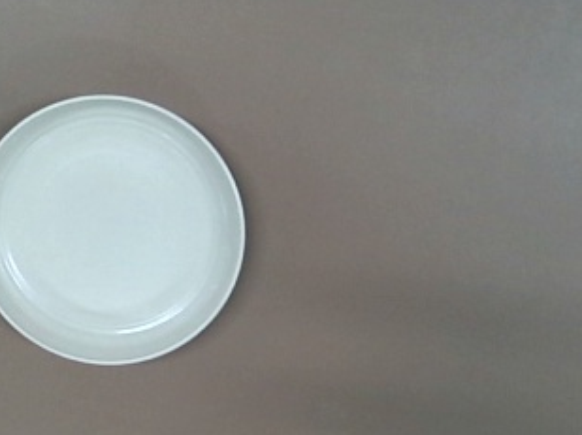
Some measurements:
Q: What's the depth to point (x=456, y=55)?
A: approximately 54 centimeters
Q: How far into the scene is point (x=281, y=38), counting from the camera?
A: approximately 52 centimeters
Q: Distance of point (x=394, y=17) from the lens?
A: approximately 53 centimeters
Q: Estimate depth: point (x=208, y=219).
A: approximately 53 centimeters
Q: distance from camera to point (x=142, y=211)?
A: approximately 53 centimeters
